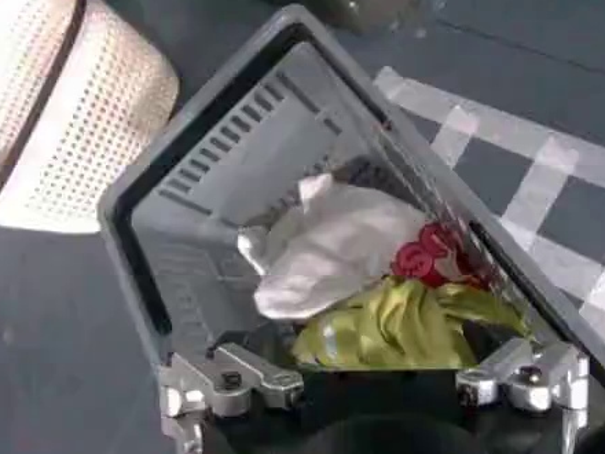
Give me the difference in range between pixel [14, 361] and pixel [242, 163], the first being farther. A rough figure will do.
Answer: 35 centimetres.
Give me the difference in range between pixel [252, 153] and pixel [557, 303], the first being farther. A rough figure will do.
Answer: 25 centimetres.
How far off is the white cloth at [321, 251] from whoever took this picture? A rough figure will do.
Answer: 47 centimetres.
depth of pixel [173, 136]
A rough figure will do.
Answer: 45 centimetres.
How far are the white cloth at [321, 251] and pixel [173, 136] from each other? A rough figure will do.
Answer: 18 centimetres.
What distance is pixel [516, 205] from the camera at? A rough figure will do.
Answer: 48 centimetres.
